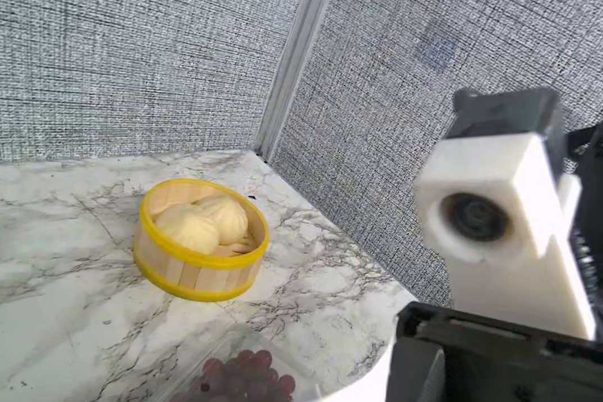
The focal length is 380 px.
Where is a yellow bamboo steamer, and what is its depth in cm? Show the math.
Pixel: (198, 276)
Endpoints: (139, 221), (260, 261)
Span in pixels = sqrt((260 - 139)^2 + (261 - 221)^2) = 127 px
True span ≈ 14.3 cm
Depth = focal length * true span / span in pixels = 380 * 14.3 / 127 = 42.8 cm
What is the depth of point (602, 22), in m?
0.520
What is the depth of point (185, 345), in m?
0.404
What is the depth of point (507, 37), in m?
0.582
